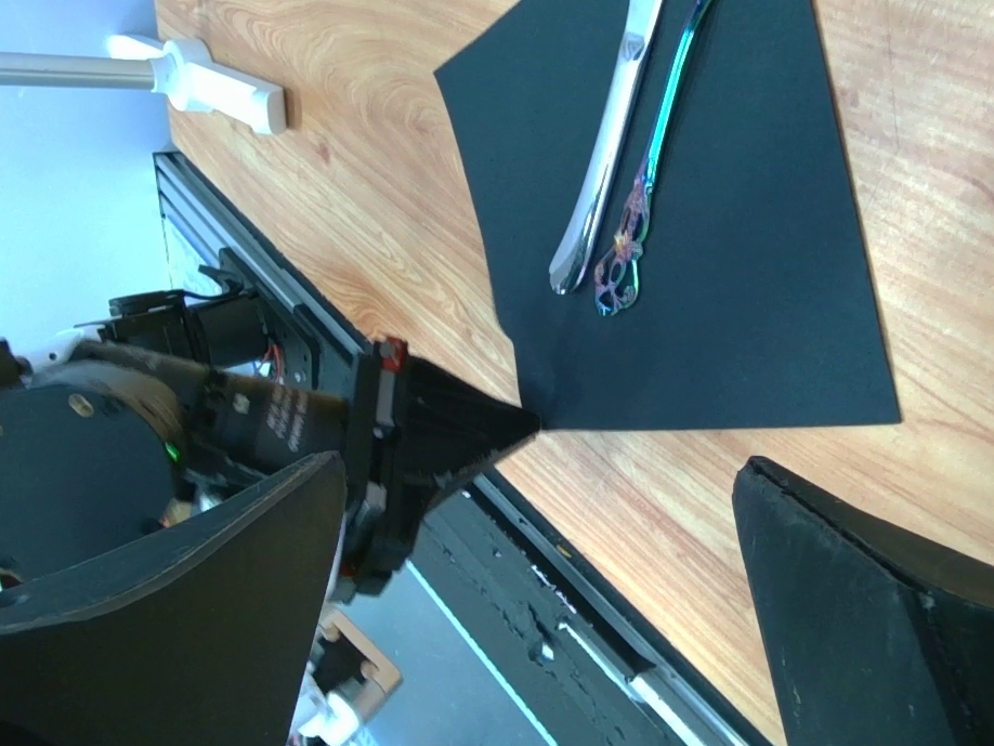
(1) Should a rope on the napkin at (732, 309) be pulled rightwards to centre it in the frame?
Solution: no
(2) If the napkin at (732, 309) must end up exactly halfway across the photo, which way does it travel, left or right?
Solution: left
